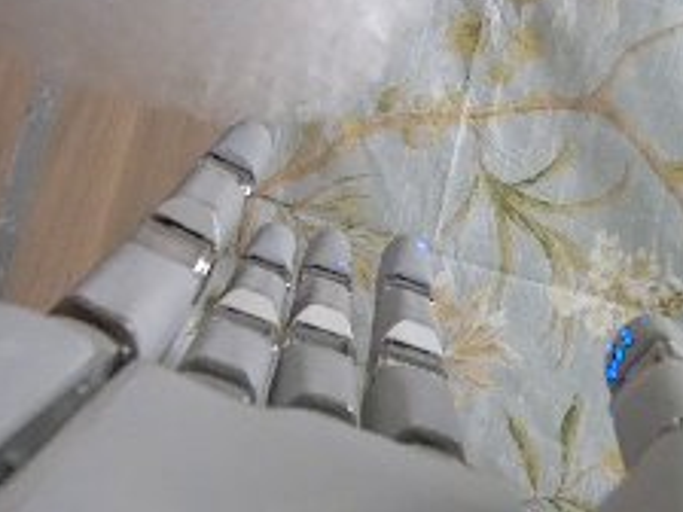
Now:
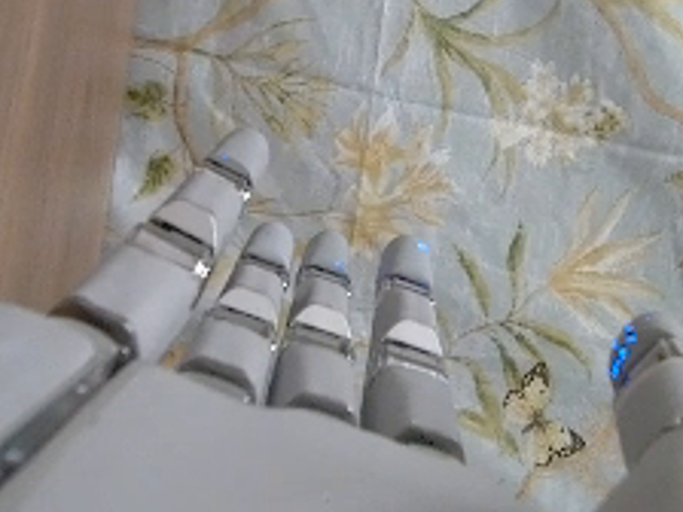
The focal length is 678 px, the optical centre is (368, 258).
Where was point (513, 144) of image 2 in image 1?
[573, 313]
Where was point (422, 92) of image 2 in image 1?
[481, 254]
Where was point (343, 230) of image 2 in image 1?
hidden
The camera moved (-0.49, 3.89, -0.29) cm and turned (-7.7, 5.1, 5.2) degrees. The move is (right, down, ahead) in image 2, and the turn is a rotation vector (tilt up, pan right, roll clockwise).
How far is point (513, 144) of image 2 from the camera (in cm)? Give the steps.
In image 1: (573, 313)
Lens distortion: small, but non-square pixels can throw off triangulation
Depth by eye ≈ 51.9 cm
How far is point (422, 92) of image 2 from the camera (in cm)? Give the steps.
In image 1: (481, 254)
Lens distortion: small, but non-square pixels can throw off triangulation
Depth by eye ≈ 50.3 cm
